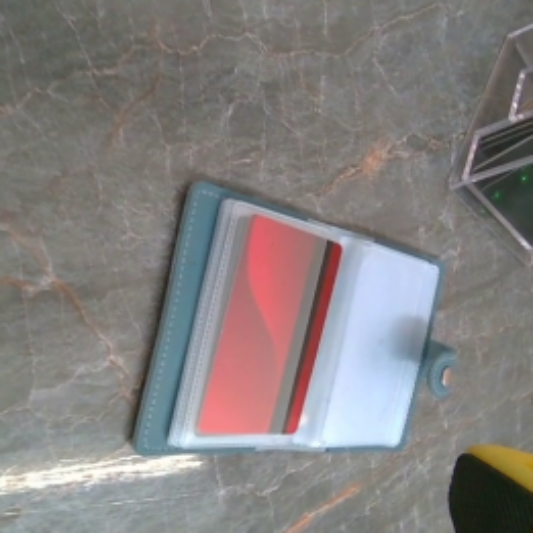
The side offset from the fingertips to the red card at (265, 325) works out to 0.8 inches to the right.
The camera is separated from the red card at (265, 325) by 7.7 inches.
